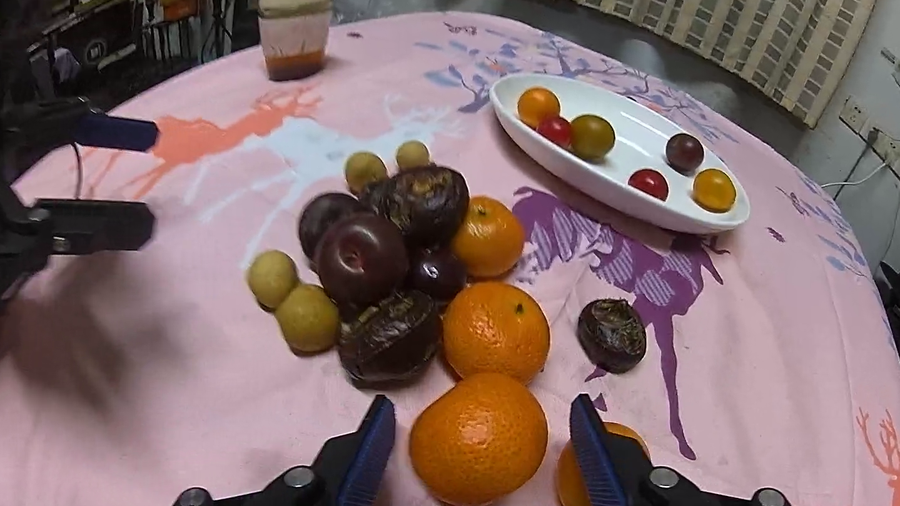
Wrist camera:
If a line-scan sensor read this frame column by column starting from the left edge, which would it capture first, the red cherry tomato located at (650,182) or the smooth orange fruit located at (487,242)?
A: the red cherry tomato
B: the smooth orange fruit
B
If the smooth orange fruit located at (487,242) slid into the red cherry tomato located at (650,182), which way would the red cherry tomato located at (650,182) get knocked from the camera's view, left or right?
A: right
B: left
A
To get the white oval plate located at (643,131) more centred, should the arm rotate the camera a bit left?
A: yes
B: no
B
